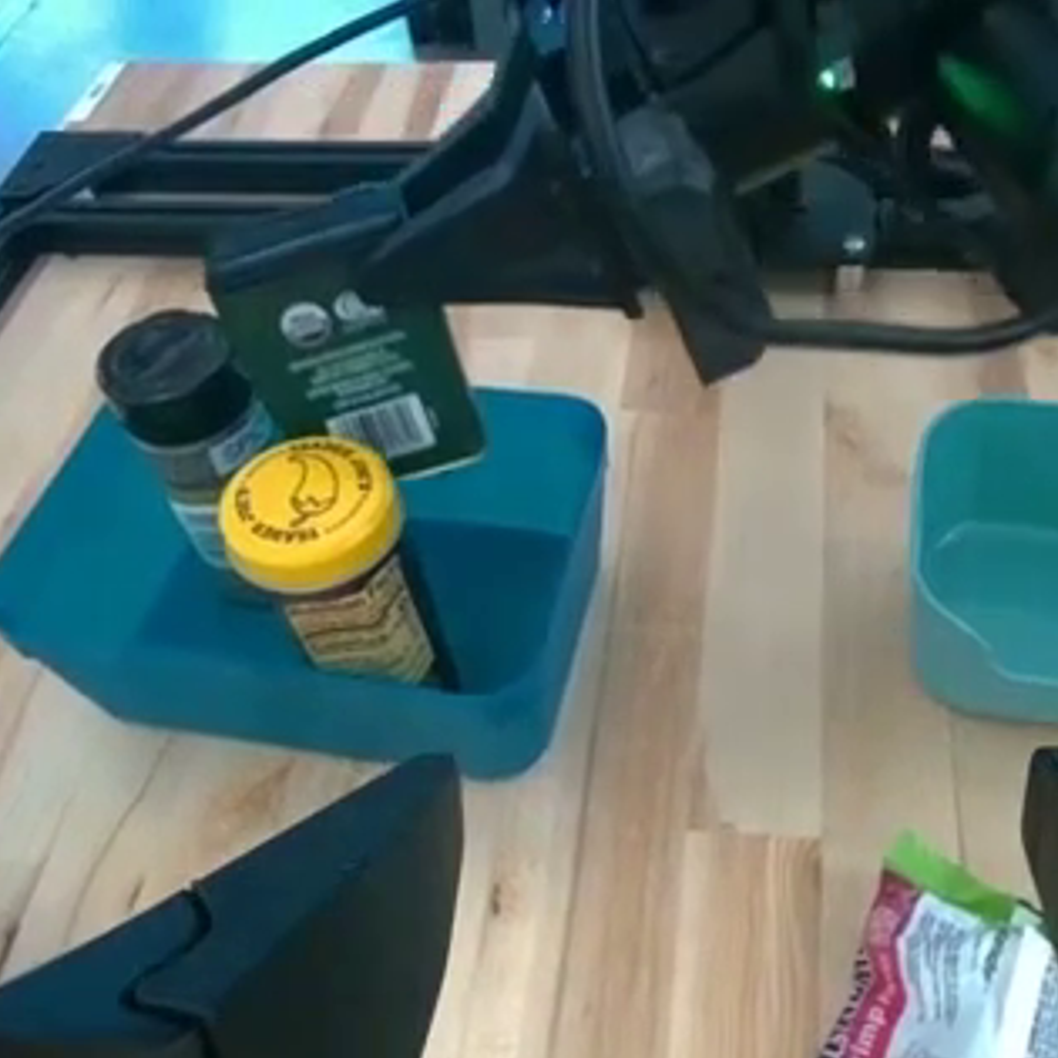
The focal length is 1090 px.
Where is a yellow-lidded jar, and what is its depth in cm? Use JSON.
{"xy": [307, 498], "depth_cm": 29.9}
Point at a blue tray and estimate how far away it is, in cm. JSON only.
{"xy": [99, 599], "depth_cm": 38.9}
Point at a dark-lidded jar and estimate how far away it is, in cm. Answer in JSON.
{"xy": [179, 401], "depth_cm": 33.6}
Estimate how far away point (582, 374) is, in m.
0.487
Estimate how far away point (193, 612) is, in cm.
41.8
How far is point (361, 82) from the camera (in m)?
0.644
